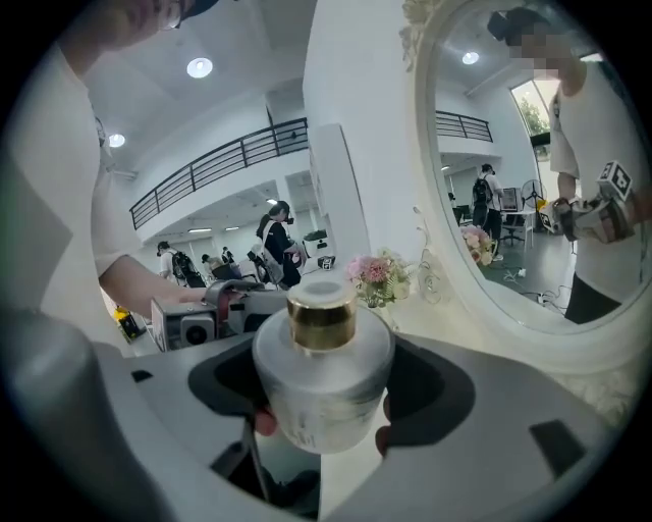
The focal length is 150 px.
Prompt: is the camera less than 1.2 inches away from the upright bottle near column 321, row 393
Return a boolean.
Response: False

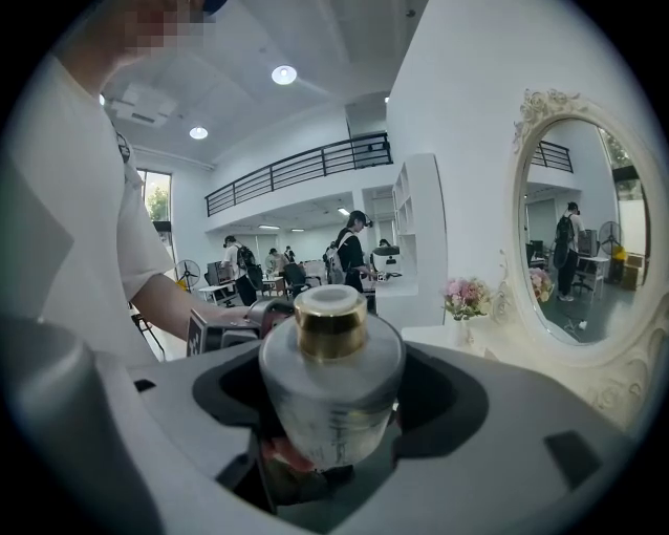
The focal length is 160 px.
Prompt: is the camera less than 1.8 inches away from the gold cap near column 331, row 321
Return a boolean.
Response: False

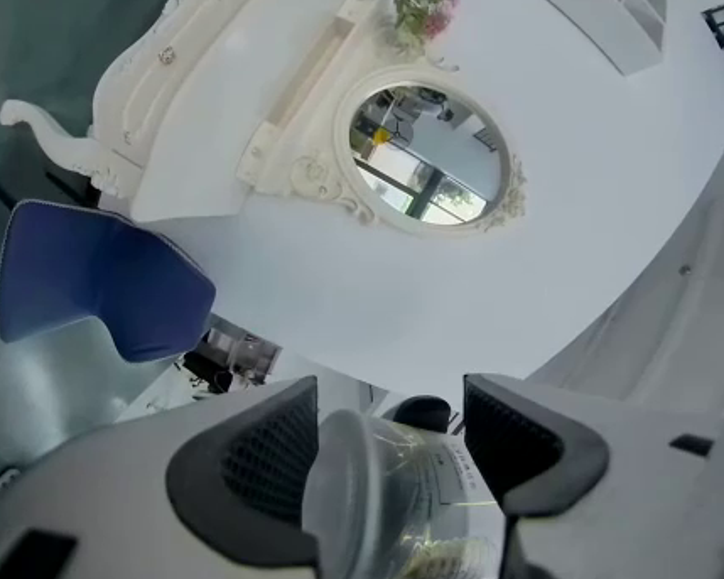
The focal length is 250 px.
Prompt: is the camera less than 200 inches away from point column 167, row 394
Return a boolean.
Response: True

